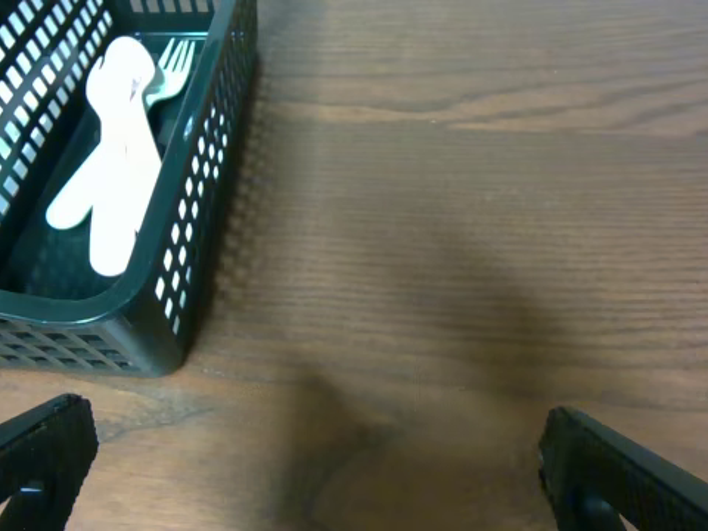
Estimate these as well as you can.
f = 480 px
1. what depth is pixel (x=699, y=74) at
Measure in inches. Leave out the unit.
13.0
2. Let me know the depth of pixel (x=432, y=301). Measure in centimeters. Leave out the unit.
22.9
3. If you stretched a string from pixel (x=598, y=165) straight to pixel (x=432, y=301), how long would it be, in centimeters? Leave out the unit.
13.5
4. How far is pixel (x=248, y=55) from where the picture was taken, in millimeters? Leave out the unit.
292
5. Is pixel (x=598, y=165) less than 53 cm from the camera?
Yes
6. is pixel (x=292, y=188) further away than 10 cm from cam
Yes
